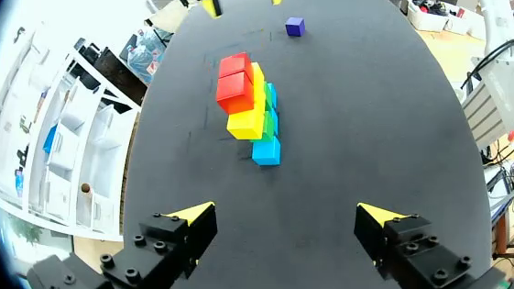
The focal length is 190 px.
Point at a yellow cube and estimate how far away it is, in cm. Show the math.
Position in the image: (246, 124)
Endpoints: (228, 120), (263, 120)
Apparent size = 263 − 228 = 35 px
True size ≈ 3.8 cm
Depth = focal length × true size / apparent size = 190 × 3.8 / 35 = 20.6 cm
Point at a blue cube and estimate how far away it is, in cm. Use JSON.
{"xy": [267, 151], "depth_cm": 24.0}
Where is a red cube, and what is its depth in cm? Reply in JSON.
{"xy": [234, 87], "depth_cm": 18.0}
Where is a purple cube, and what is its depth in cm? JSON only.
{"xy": [295, 25], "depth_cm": 34.2}
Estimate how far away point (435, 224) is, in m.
0.180
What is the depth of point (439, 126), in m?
0.233
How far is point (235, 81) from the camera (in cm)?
18.4
